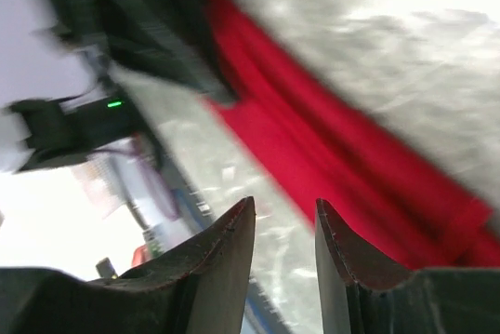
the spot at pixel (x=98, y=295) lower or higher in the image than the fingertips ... lower
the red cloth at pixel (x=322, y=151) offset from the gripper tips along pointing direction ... 36 millimetres
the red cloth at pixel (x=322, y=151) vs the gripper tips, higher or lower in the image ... higher
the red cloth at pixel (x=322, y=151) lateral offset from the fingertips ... 18 millimetres to the right
